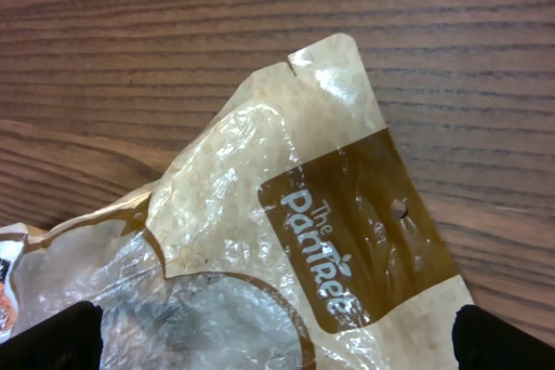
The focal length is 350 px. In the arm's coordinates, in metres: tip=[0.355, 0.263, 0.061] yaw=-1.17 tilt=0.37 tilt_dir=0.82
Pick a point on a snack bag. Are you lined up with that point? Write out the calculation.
Snack bag: pixel (263, 268)
Going straight down, the gripper lands at: (309, 255)
Error right in the picture ≈ -0.016 m
Error up in the picture ≈ 0.000 m
Picture right, in the arm's axes = (cos(yaw), sin(yaw)) = (cos(-1.17), sin(-1.17)) = (0.390, -0.921)
Picture up, in the arm's axes = (-sin(yaw), cos(yaw)) = (0.921, 0.390)
Move = error right · picture right + error up · picture up = -0.016 · (0.390, -0.921) + 0.000 · (0.921, 0.390) = (-0.006, 0.015) m
Goal = tip + move = (0.355, 0.263) + (-0.006, 0.015) = (0.349, 0.278) m
Distance to move = √((-0.006)² + 0.015²) = 0.016 m
Lined up (within 0.02 m)? 0.016 < 0.02, so yes
